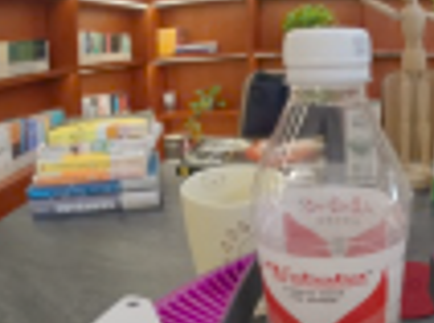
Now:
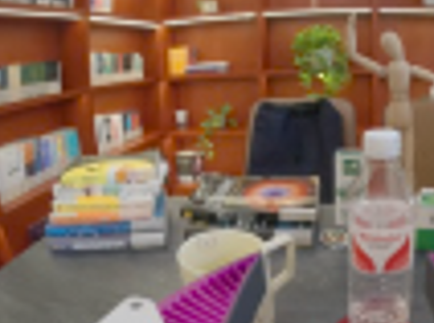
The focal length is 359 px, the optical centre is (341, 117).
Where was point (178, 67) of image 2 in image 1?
[166, 48]
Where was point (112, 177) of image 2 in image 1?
[102, 133]
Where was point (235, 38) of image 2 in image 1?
[225, 19]
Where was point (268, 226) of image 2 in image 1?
hidden
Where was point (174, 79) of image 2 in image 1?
[162, 61]
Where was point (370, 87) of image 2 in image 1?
hidden
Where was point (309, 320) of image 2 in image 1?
hidden
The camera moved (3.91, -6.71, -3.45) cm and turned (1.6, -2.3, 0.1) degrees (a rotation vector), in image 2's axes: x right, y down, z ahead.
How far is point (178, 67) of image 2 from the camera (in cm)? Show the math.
Match in image 1: (166, 48)
Lens distortion: too large to triangulate
Estimated depth ~ 248.1 cm
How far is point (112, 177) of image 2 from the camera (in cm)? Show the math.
Match in image 1: (102, 133)
Lens distortion: too large to triangulate
Estimated depth ~ 53.7 cm
